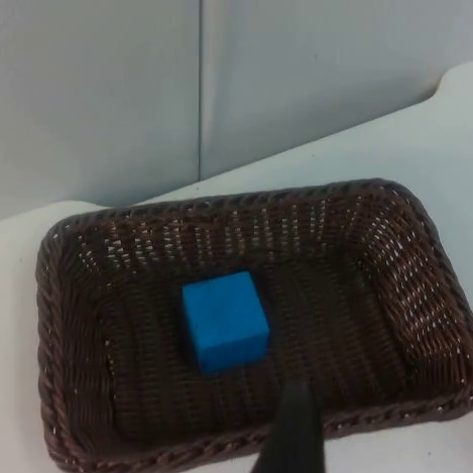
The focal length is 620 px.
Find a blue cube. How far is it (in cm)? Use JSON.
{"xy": [224, 312], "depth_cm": 42.5}
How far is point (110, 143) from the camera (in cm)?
51.5
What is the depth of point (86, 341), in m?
0.444
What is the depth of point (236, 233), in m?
0.487
